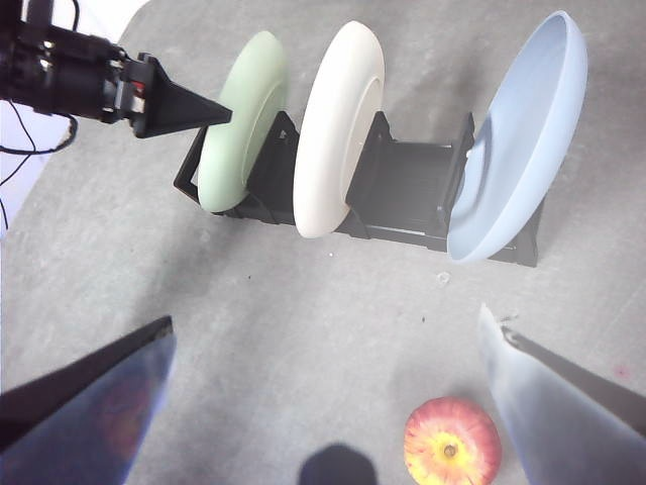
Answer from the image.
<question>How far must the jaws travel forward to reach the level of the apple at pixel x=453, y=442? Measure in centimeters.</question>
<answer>~13.4 centimeters</answer>
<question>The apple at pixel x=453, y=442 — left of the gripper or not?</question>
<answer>No</answer>
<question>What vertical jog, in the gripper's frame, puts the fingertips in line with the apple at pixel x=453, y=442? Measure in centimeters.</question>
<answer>17.8 centimeters down</answer>
